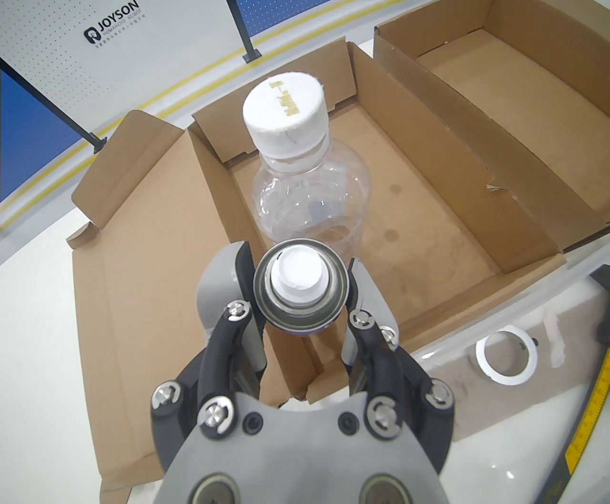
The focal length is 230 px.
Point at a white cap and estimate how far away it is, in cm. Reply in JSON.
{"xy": [299, 273], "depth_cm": 10.7}
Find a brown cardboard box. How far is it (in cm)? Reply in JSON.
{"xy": [526, 68], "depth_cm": 27.0}
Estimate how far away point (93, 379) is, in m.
0.26
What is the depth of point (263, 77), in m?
0.25
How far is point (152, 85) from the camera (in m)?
1.69
